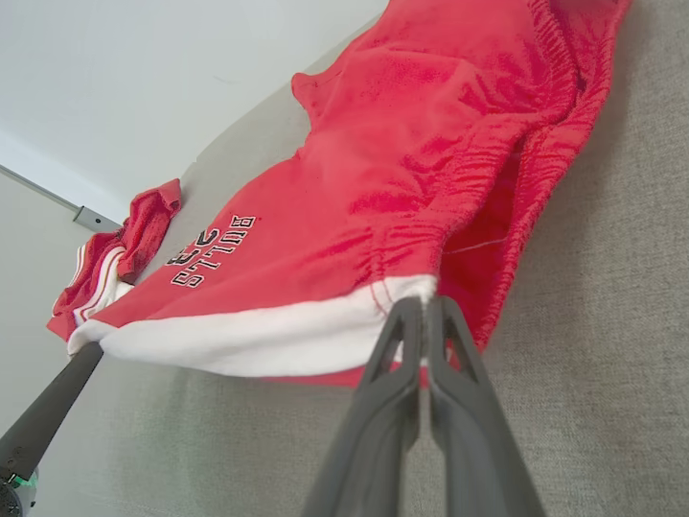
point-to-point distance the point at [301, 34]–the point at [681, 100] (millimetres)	652
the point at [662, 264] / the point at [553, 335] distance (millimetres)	44
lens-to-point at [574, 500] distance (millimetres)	137
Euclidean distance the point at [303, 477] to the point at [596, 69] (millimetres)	230
